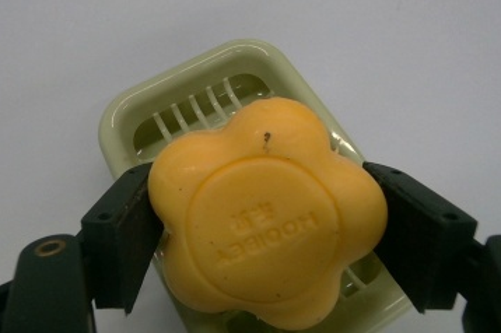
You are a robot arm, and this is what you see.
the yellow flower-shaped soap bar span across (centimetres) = 5.2
